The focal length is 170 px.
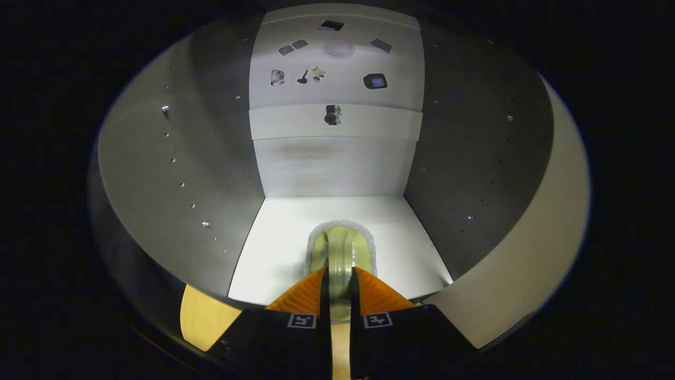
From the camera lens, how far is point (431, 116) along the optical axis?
0.867 ft

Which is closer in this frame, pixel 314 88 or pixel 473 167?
pixel 473 167

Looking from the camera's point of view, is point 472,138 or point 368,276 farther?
point 472,138

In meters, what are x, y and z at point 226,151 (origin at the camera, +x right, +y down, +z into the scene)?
(-0.174, -0.078, 0.212)

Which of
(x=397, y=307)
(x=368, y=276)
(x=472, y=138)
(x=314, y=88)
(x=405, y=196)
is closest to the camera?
(x=397, y=307)

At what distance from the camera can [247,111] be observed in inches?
9.86

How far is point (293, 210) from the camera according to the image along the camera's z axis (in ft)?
1.142

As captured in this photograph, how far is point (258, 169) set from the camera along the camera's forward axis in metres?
0.337

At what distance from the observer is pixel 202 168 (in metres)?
0.160

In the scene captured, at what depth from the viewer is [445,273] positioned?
21.9 centimetres

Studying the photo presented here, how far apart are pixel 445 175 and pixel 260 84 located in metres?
0.384

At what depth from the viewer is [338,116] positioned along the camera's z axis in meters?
0.291

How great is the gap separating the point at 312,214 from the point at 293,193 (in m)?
0.084

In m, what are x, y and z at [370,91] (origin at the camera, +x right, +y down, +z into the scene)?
(0.055, -0.226, 0.264)

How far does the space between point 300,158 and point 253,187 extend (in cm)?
11.9

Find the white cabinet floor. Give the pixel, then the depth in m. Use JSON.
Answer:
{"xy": [279, 243], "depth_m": 0.269}

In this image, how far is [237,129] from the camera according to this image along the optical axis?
233mm

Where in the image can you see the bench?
(203, 316)

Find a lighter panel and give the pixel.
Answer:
(543, 253)

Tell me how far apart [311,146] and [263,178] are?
0.136m
